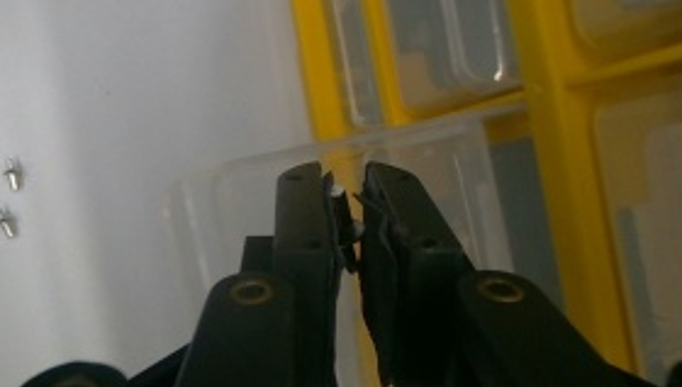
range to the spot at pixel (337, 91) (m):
0.298
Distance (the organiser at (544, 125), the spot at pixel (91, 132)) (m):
0.252
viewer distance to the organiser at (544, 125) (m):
0.124
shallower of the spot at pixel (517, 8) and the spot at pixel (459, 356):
spot at pixel (459, 356)
